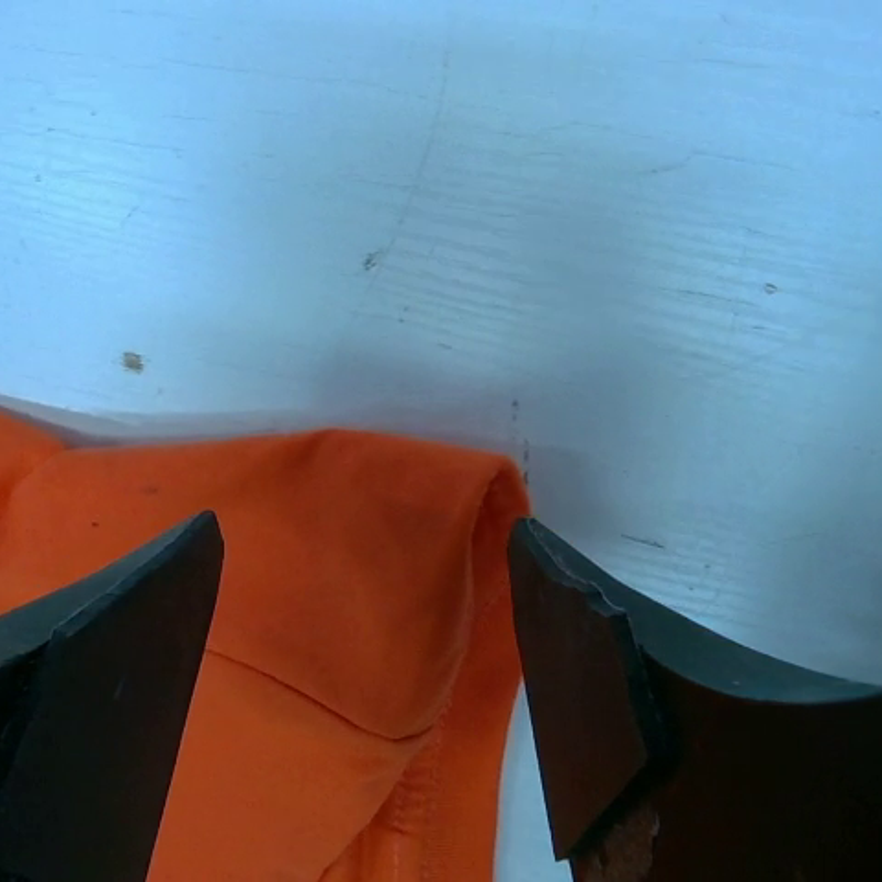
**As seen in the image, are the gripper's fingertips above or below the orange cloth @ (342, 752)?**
above

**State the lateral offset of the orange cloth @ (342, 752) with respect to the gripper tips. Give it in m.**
left by 0.007

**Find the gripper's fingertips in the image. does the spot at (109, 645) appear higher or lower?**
lower

